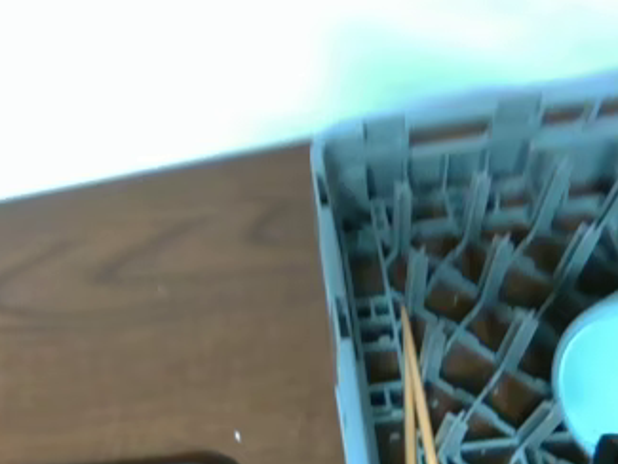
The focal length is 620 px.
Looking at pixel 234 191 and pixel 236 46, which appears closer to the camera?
pixel 236 46

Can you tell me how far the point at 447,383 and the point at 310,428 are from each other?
103 mm

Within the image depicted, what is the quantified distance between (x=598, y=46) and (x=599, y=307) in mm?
268

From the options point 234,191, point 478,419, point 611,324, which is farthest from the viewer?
point 234,191

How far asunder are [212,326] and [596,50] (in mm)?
389

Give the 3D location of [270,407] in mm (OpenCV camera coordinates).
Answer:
(-28, 130, 448)

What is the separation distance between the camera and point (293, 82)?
1.668ft

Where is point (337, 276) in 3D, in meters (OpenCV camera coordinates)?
(0.017, 0.028, 0.389)

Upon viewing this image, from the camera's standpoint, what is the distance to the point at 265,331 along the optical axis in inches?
18.95

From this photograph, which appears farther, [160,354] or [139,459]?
[160,354]

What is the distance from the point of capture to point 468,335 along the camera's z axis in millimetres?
438

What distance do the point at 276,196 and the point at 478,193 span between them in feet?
0.60

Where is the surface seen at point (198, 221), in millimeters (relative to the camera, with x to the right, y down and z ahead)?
(-98, -9, 544)

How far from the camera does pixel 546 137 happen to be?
472 millimetres

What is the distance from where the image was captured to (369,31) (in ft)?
1.56

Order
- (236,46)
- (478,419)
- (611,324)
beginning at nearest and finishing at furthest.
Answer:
1. (611,324)
2. (478,419)
3. (236,46)

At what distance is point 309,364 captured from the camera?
18.28 inches

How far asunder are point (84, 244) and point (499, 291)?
35.4cm

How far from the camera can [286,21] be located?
0.46m

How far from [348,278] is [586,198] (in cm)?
19.6

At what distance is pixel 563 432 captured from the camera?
1.319 feet

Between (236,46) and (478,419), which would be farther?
(236,46)

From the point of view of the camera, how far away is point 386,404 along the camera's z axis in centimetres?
42.2
